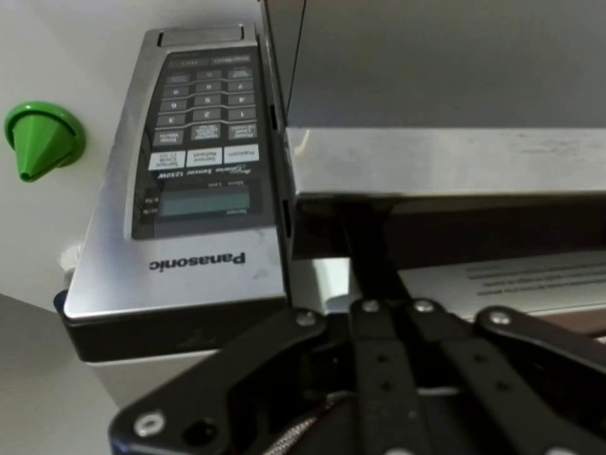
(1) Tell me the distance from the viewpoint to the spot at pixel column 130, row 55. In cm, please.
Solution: roughly 40.5 centimeters
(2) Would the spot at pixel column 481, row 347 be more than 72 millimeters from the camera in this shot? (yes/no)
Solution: yes
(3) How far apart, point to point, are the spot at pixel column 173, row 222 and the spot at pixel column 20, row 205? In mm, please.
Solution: roughly 383 millimeters
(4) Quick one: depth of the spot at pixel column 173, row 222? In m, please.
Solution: roughly 0.212 meters
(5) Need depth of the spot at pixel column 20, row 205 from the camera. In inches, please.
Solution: roughly 19.7 inches
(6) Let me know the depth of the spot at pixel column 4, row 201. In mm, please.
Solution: roughly 496 millimeters
